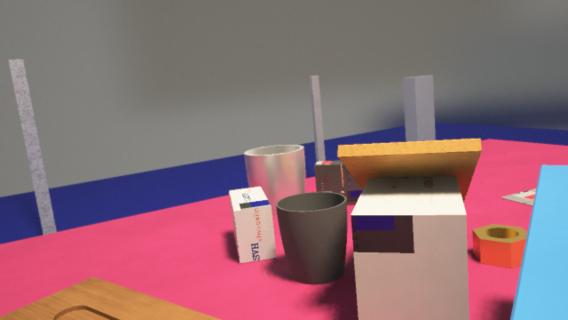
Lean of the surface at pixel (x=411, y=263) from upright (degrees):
0
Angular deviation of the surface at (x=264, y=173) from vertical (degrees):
2
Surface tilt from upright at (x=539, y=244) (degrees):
90
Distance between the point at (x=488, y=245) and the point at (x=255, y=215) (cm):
19.1
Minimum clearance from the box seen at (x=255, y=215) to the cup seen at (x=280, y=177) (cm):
5.0
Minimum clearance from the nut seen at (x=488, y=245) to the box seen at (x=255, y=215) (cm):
16.8
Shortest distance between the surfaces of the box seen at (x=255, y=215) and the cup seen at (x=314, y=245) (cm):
2.3
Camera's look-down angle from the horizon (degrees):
10
